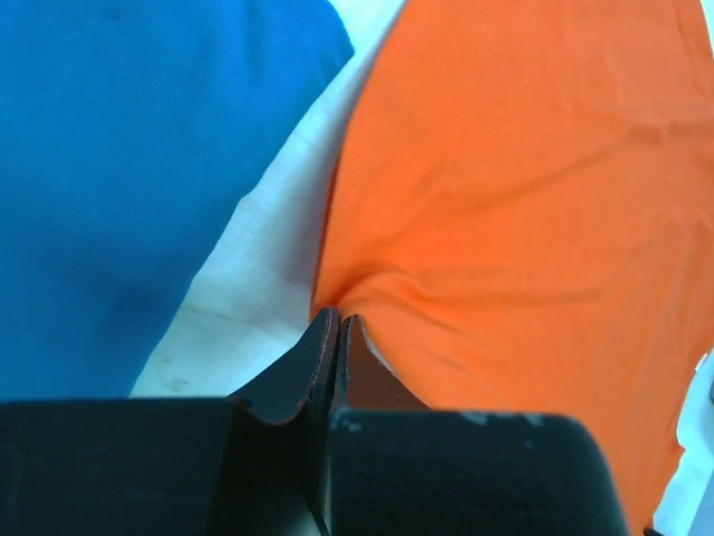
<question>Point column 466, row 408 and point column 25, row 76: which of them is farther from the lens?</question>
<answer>point column 466, row 408</answer>
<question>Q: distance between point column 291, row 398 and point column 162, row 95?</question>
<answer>around 4.6 inches</answer>
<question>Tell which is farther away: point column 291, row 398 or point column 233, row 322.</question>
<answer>point column 233, row 322</answer>
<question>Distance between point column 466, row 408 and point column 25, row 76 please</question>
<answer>around 10.5 inches</answer>
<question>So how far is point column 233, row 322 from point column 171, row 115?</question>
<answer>around 3.5 inches</answer>
